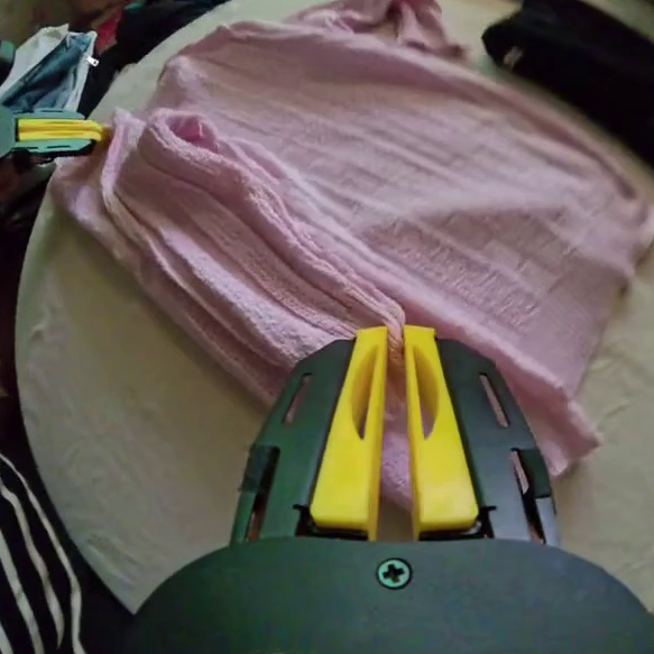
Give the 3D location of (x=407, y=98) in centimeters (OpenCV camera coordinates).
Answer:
(6.7, -21.9, 24.7)

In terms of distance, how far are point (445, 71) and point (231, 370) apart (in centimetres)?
33.9

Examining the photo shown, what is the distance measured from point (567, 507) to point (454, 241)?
8.47 inches

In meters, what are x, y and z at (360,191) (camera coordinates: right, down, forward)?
(0.023, -0.104, 0.228)

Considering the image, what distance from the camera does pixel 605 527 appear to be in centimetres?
14.6

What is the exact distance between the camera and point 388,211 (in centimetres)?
22.0

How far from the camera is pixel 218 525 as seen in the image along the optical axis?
0.202 m

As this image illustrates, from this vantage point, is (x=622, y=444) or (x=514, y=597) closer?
(x=514, y=597)

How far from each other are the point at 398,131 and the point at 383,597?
0.969 ft

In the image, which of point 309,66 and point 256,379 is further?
point 309,66

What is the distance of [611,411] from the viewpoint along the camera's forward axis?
16.4 cm

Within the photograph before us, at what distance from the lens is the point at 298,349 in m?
0.179

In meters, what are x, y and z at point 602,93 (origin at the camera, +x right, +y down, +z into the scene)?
(0.272, -0.254, 0.187)

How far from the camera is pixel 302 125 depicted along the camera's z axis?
25.6 cm

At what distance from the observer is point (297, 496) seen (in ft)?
0.211

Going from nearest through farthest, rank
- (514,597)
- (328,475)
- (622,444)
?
(514,597), (328,475), (622,444)

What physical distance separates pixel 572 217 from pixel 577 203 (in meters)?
0.017

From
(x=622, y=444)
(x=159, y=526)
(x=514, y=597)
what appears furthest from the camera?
(x=159, y=526)

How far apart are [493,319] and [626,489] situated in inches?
7.20

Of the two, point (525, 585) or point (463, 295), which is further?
point (463, 295)

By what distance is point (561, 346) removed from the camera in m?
0.180

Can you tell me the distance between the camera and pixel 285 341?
18.1cm

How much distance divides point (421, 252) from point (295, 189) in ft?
0.361
